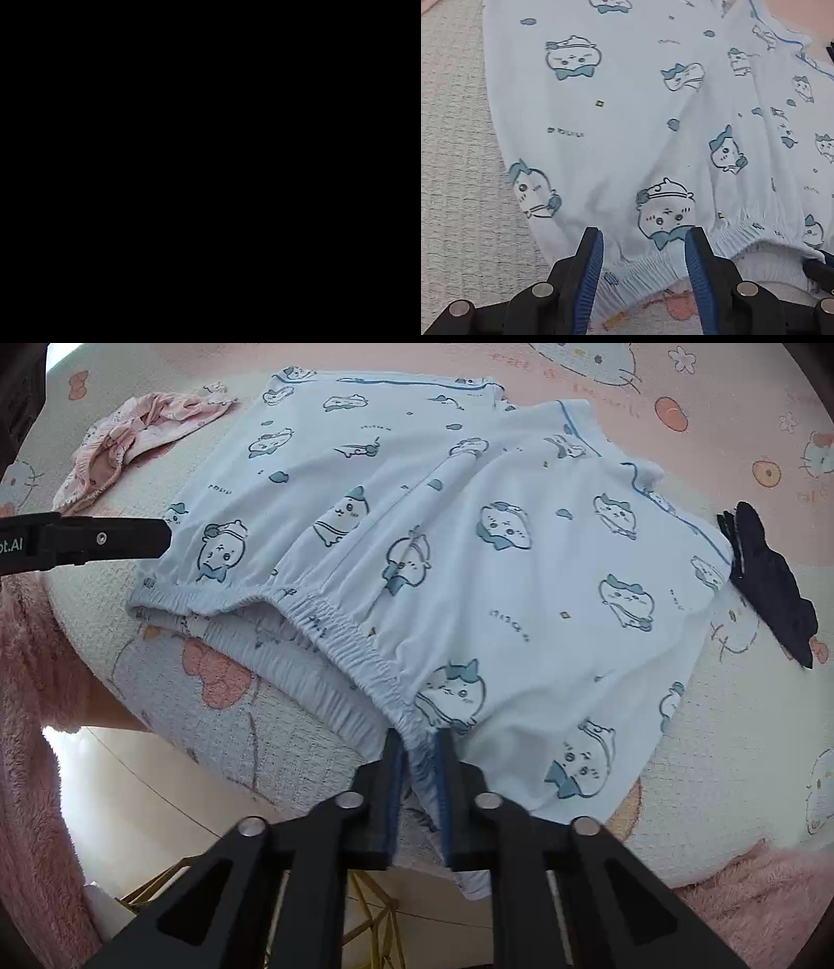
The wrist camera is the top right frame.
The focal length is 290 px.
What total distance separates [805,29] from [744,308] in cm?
48.9

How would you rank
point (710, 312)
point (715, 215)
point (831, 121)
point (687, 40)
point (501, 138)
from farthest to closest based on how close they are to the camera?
point (831, 121) > point (687, 40) > point (715, 215) > point (501, 138) > point (710, 312)

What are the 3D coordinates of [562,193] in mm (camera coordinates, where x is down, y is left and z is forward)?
(14, 35, 149)

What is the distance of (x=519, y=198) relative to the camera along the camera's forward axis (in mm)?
142

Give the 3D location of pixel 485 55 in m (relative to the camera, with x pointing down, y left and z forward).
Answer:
(-0.074, 0.096, 0.163)

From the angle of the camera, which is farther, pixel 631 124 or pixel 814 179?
pixel 814 179

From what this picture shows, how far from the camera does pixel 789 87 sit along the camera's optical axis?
0.28 meters

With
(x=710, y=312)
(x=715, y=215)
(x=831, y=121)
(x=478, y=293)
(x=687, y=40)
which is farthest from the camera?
(x=831, y=121)

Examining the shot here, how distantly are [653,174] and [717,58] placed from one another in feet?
0.46

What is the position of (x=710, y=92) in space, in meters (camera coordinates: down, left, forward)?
(-0.060, -0.066, 0.215)

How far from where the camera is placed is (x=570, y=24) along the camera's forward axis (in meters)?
0.19

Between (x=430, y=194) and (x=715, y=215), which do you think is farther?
(x=715, y=215)

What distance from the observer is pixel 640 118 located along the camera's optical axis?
18.2 cm

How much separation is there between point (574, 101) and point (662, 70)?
0.07m

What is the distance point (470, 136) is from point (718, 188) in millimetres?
161

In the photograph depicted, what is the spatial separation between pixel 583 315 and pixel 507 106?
127 mm

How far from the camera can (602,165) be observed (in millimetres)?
162

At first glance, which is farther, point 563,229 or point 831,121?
point 831,121

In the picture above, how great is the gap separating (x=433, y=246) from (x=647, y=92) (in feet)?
0.54

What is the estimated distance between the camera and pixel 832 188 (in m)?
0.24

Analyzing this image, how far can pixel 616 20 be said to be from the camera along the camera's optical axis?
0.21 metres

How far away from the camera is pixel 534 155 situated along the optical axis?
0.15m

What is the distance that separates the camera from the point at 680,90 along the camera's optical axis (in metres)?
0.20
